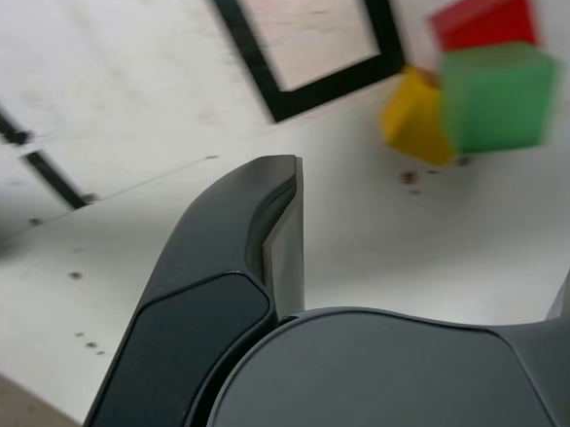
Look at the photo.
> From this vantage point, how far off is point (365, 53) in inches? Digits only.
9.0
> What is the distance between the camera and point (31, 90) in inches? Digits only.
10.2
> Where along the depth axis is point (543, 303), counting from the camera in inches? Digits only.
13.8
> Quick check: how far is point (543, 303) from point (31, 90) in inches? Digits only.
18.0
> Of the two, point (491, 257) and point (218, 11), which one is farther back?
point (491, 257)
